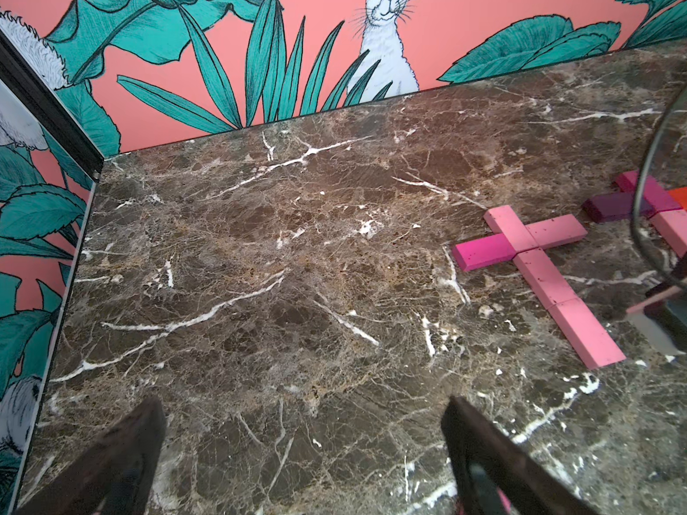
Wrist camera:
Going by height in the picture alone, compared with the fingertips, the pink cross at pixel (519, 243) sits higher.
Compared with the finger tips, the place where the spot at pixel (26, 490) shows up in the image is lower.
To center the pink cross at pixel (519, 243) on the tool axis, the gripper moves 254 mm to the right and 66 mm down.
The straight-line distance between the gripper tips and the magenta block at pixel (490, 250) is 336 mm.
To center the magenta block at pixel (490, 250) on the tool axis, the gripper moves 220 mm to the right and 73 mm down.
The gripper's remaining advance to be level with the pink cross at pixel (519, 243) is 247 mm.
